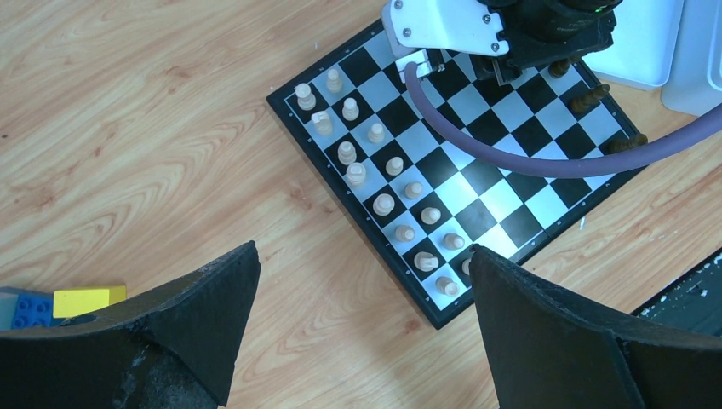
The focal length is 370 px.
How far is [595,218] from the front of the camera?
1.238 ft

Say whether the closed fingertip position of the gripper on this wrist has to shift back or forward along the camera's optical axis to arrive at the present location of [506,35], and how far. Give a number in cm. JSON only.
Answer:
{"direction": "forward", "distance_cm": 9.6}

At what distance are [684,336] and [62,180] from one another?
1.561 ft

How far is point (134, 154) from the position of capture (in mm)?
371

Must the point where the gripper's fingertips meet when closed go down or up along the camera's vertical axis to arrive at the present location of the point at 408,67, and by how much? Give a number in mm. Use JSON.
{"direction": "up", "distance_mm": 112}

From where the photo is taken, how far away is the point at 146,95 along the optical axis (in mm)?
375

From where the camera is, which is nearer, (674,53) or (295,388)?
(295,388)

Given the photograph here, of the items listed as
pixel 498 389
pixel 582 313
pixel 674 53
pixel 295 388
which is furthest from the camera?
pixel 674 53

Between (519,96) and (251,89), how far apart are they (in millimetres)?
273

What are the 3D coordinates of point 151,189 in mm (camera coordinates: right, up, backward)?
(-218, 19, -368)

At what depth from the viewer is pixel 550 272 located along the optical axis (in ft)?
1.22

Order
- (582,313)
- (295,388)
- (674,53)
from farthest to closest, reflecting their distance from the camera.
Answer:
(674,53), (295,388), (582,313)

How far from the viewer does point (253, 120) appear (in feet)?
1.23

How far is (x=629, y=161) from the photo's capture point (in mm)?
168

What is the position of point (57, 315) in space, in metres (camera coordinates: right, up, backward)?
(-0.282, -0.098, -0.331)

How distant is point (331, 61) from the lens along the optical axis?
0.37m

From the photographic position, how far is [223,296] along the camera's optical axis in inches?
4.36

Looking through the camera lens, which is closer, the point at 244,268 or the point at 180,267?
the point at 244,268

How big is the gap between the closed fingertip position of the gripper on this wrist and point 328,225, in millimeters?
224

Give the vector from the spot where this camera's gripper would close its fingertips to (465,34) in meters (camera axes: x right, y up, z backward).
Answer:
(0.066, 0.133, -0.095)

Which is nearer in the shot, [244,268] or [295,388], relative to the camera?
[244,268]

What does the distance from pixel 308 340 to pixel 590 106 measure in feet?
1.20

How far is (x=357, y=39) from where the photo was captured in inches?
14.53

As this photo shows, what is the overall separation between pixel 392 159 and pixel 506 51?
13.0 cm

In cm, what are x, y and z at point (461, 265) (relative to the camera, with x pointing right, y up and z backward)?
(9.0, -5.5, -35.4)

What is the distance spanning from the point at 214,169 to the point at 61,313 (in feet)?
0.61

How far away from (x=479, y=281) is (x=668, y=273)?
0.36 metres
